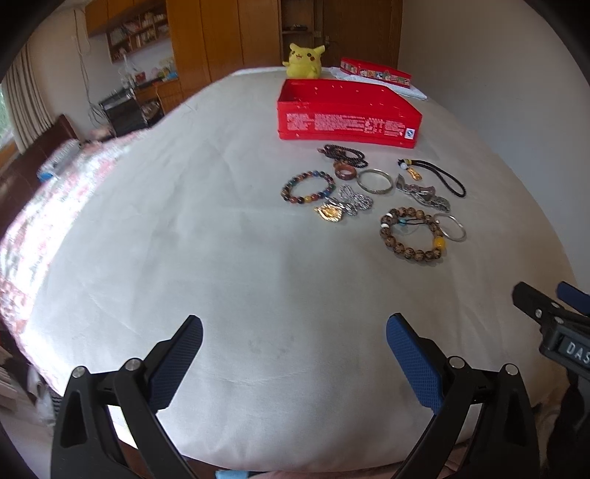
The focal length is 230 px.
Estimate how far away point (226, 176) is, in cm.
28.4
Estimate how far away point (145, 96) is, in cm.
169.7
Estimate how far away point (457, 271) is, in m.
0.19
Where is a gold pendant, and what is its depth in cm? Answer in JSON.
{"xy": [328, 212], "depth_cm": 23.5}
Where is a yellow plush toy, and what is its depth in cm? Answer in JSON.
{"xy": [304, 63], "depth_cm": 59.3}
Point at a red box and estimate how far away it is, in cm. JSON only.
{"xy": [320, 108], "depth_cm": 29.7}
